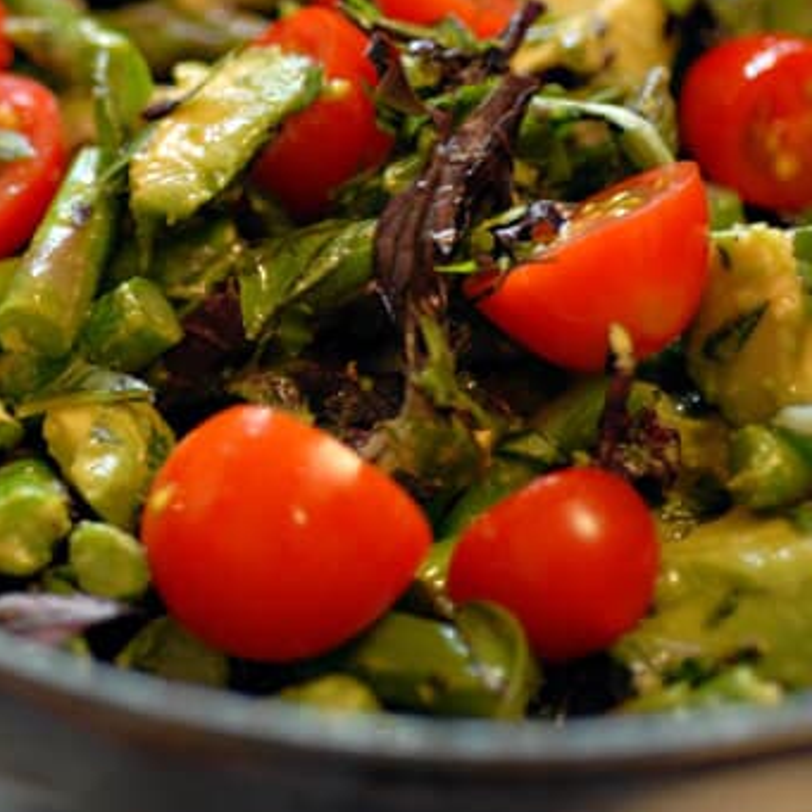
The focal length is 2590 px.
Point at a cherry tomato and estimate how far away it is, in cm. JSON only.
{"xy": [277, 536], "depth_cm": 24.1}
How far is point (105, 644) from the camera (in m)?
0.26
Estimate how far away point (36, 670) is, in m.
0.21
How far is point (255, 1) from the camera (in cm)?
33.9
